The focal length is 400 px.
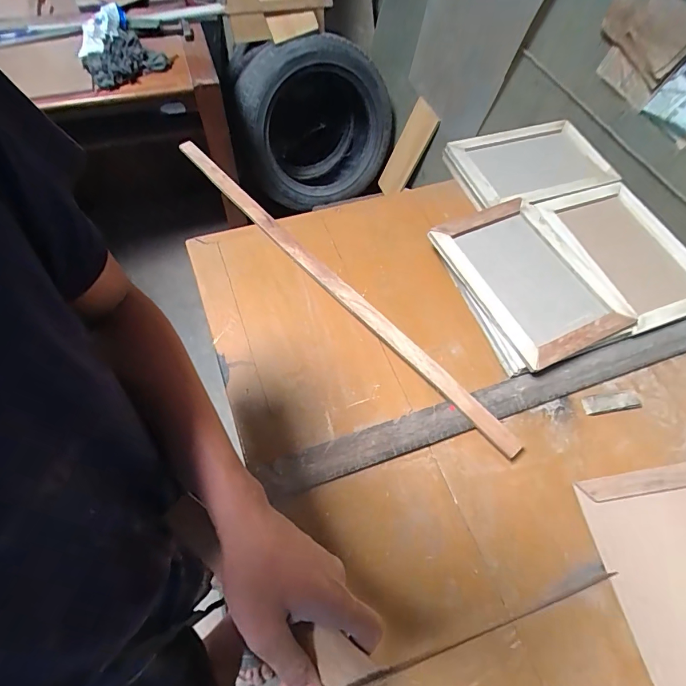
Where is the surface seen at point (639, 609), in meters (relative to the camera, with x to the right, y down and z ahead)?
(0.364, 0.326, 0.495)

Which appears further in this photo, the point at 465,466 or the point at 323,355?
the point at 323,355

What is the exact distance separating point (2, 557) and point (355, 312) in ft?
1.71

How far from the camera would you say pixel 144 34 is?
1.08 meters

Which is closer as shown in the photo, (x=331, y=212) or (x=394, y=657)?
(x=394, y=657)

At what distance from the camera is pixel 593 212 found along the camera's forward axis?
0.80m

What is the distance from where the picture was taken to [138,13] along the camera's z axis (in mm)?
1092

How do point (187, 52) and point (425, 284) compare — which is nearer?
point (425, 284)

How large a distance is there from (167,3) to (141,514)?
4.611 ft

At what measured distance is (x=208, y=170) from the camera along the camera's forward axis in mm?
810

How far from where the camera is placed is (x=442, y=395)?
59.2 centimetres

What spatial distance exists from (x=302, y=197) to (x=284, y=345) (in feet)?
3.62

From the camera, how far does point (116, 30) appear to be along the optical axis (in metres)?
1.01

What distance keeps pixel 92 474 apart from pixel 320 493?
0.34 m

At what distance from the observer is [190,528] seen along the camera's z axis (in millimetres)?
335

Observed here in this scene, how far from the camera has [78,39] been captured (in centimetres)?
103.2

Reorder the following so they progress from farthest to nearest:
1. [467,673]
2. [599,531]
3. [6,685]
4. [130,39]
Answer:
[130,39] → [599,531] → [467,673] → [6,685]

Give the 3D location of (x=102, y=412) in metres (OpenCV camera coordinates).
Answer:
(-0.148, 0.043, 0.249)

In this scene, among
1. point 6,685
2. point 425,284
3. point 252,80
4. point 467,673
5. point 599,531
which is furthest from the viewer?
point 252,80

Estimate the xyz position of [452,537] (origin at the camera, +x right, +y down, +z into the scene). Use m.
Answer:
(0.142, 0.251, 0.524)

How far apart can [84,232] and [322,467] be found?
390 millimetres

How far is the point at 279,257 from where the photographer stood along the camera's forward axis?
715 millimetres

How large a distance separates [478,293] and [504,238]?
13.3 centimetres
